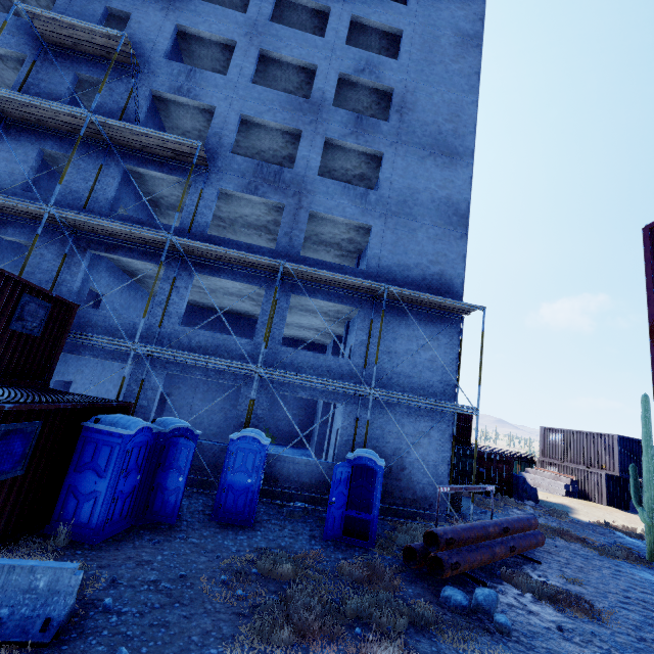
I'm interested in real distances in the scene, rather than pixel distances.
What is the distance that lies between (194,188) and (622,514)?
97.2 feet

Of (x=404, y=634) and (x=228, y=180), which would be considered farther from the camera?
(x=228, y=180)

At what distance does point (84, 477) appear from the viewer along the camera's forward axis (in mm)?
6930

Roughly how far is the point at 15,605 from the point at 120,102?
17.4 meters

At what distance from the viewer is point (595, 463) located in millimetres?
22766

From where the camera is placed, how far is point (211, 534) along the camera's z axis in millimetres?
8016

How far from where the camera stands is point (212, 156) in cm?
1433

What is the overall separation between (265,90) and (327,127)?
3406 millimetres

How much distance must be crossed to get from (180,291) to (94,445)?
7.02m

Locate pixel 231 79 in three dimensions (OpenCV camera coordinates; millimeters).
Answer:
(-4486, -11634, 15352)

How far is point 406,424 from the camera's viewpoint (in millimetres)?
13086

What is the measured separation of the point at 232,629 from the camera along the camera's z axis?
4941 millimetres

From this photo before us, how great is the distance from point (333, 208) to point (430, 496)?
12571 mm

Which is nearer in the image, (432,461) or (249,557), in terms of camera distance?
(249,557)

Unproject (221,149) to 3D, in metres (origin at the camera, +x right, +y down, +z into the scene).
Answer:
(-4.68, -7.85, 14.48)

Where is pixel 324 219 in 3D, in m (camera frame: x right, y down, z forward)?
(-0.12, -5.23, 15.86)

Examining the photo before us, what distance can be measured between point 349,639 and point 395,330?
10251 mm

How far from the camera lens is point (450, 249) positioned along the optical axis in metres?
15.2

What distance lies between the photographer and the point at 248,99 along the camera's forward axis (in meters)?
15.2

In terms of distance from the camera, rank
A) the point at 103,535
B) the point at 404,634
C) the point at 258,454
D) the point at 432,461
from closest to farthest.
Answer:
the point at 404,634 < the point at 103,535 < the point at 258,454 < the point at 432,461

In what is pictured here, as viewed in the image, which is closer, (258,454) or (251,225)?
(258,454)

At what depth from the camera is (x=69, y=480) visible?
6949mm

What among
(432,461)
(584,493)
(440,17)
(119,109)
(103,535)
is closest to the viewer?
(103,535)
